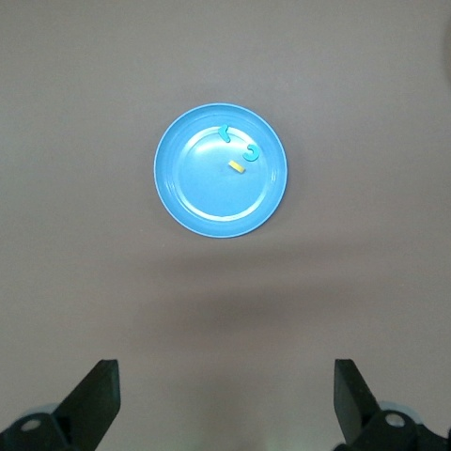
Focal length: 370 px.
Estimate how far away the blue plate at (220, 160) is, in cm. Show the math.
Actual size ≈ 19.7 cm
Opposite edges: (220, 103), (220, 237)
Size in the image = 237 − 103 = 134 px
Depth = focal length × actual size ÷ size in the image = 370 × 19.7 ÷ 134 = 54.4 cm
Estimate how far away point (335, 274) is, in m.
0.59
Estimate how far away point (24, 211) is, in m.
0.57
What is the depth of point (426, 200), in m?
0.57
